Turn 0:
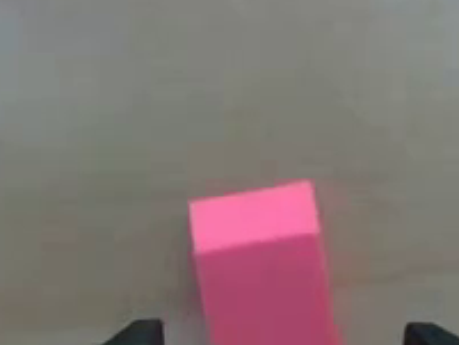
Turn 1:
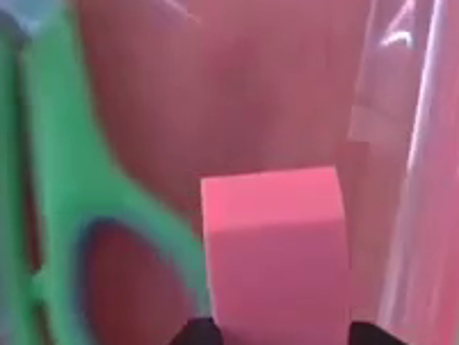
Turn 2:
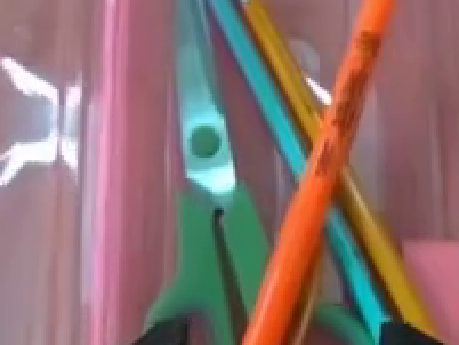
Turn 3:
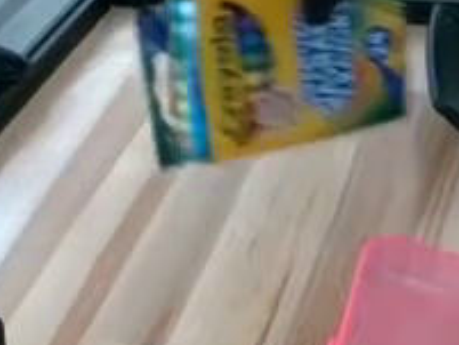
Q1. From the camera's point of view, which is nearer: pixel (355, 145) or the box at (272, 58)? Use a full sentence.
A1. Of pixel (355, 145) and the box at (272, 58), the lower depth value goes to the box at (272, 58).

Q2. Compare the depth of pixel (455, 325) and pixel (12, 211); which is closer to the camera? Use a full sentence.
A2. Between pixel (12, 211) and pixel (455, 325), the nearer to the camera turns out to be pixel (455, 325).

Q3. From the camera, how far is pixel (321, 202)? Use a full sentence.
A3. The depth of pixel (321, 202) is 0.414 m.

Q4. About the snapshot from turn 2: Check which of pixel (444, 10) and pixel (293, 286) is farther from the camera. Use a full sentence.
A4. Comparing pixel (444, 10) with pixel (293, 286), the object at greater depth is pixel (444, 10).

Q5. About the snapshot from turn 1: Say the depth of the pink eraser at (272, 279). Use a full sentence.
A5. From the lens, the pink eraser at (272, 279) is about 0.096 m away.

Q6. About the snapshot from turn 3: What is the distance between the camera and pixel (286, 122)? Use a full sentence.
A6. Pixel (286, 122) sits 0.272 m from the camera.

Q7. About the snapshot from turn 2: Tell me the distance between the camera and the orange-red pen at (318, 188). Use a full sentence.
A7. From the lens, the orange-red pen at (318, 188) is about 0.227 m away.

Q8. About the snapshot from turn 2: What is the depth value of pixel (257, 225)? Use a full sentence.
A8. Seen from the camera, pixel (257, 225) lies at a depth of 0.241 m.

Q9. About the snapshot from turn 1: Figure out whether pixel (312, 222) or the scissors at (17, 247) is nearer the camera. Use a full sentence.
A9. Looking at the scissors at (17, 247) and pixel (312, 222), the camera sits closer to pixel (312, 222).

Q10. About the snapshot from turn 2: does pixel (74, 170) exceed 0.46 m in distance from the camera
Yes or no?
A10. No

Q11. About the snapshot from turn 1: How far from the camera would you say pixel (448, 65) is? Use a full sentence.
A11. Looking through the camera, pixel (448, 65) is about 0.162 m away.

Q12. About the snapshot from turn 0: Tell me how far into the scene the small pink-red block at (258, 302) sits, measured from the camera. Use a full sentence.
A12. The z-distance from the camera to the small pink-red block at (258, 302) is 0.111 m.

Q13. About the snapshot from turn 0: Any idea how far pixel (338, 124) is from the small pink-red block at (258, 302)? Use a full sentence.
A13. Going straight from pixel (338, 124) to the small pink-red block at (258, 302) covers 0.030 m.

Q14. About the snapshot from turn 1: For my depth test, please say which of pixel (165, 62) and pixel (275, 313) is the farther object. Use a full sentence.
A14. Of the pair pixel (165, 62) and pixel (275, 313), the one farther out is pixel (165, 62).

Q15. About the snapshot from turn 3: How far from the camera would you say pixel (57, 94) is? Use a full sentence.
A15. The camera is separated from pixel (57, 94) by 0.535 m.

